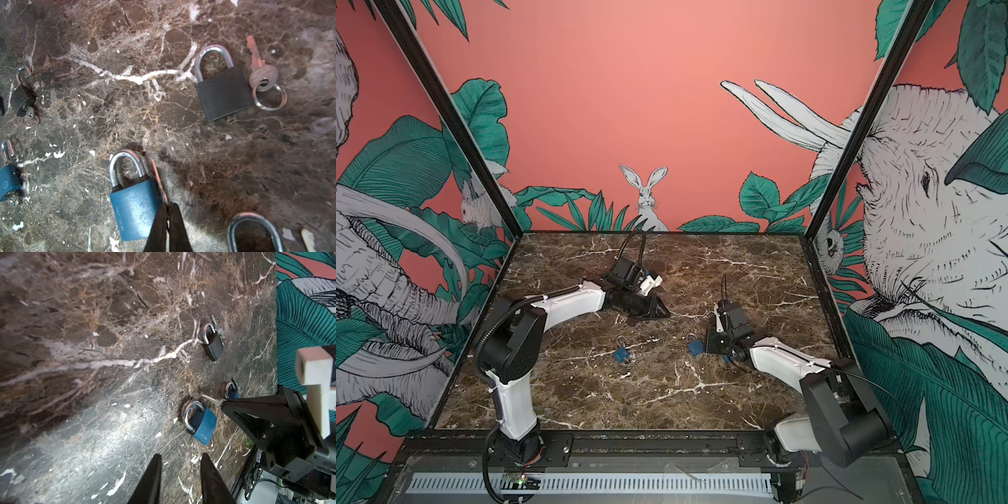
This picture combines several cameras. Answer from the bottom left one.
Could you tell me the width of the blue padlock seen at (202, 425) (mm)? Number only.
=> 43
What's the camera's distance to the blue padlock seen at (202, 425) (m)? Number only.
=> 0.203
